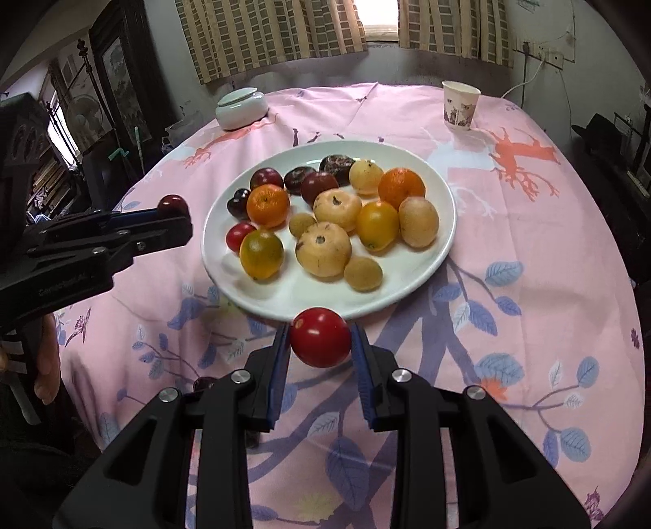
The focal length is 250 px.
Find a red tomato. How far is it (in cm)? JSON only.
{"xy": [320, 337], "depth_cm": 11.1}
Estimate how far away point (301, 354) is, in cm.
11.3
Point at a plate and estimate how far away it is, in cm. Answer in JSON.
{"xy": [292, 291], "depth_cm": 20.9}
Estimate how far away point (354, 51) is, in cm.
76.3
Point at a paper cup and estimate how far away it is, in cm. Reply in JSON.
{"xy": [462, 98], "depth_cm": 30.2}
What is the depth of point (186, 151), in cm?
50.7
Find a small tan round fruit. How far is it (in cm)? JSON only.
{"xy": [419, 217], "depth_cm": 18.6}
